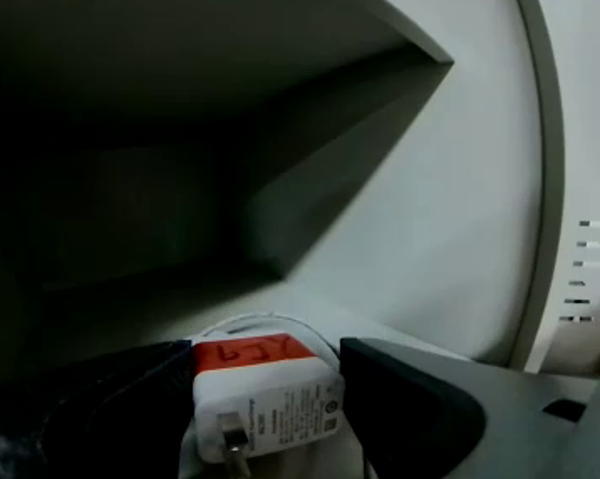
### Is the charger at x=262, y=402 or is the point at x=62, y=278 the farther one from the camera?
The point at x=62, y=278 lies farther out.

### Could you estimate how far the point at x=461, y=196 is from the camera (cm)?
It's roughly 14.8 centimetres from the lens.

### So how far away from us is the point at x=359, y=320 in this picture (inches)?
I'd estimate 8.7 inches.

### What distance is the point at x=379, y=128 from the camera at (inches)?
About 7.0 inches.

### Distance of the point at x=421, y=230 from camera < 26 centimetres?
Yes

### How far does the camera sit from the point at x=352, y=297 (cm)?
That's 23.2 centimetres.

